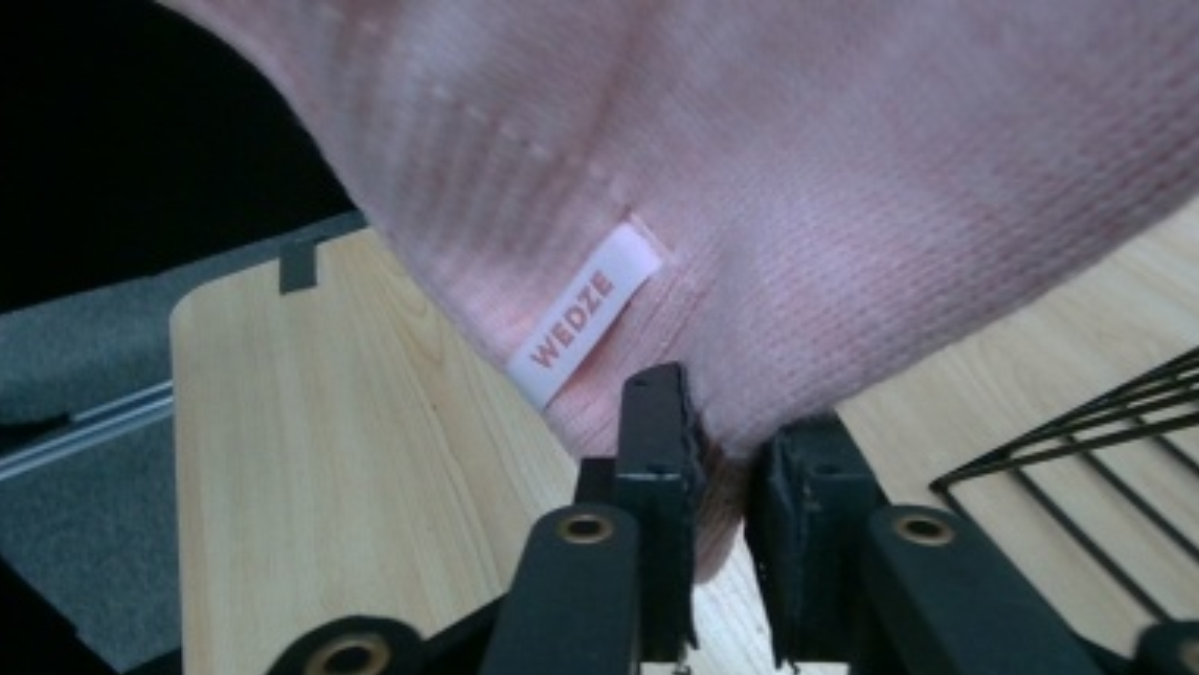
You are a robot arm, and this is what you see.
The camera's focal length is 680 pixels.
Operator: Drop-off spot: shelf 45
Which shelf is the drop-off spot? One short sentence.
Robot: The drop-off spot is shelf 45.
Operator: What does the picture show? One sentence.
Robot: A black gripper holds a pink knitted item with a WEDZE label above a light wooden surface, with a black wire object at the right.
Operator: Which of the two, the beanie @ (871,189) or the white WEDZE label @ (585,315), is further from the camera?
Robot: the white WEDZE label
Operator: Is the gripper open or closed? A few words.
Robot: Mostly closed, pinching pink fabric
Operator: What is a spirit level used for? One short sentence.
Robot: A spirit level is used to check whether a surface is level or upright.
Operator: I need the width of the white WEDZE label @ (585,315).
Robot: about 1.2 centimetres
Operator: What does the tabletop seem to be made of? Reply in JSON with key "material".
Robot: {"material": "wood"}
